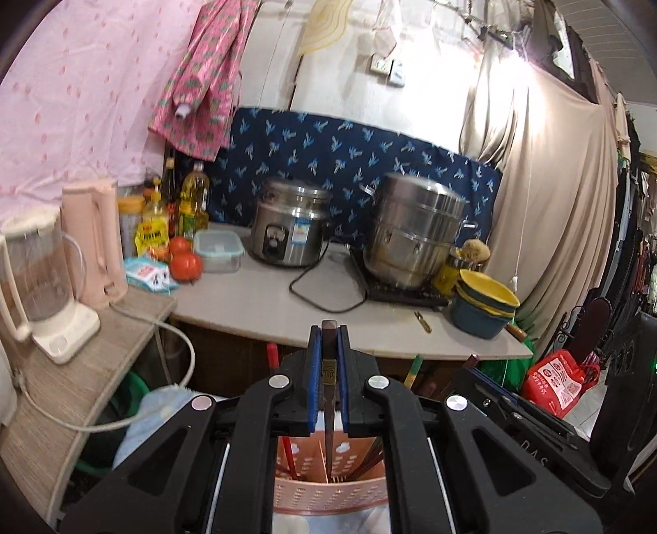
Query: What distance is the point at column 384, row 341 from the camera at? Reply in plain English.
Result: Roughly 57.1 centimetres from the viewpoint.
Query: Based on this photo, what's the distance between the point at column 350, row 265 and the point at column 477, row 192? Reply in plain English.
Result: They're about 65.1 centimetres apart.
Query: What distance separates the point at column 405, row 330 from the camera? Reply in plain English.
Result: I'd estimate 63.0 centimetres.
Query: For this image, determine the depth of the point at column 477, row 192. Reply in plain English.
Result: Roughly 93.0 centimetres.
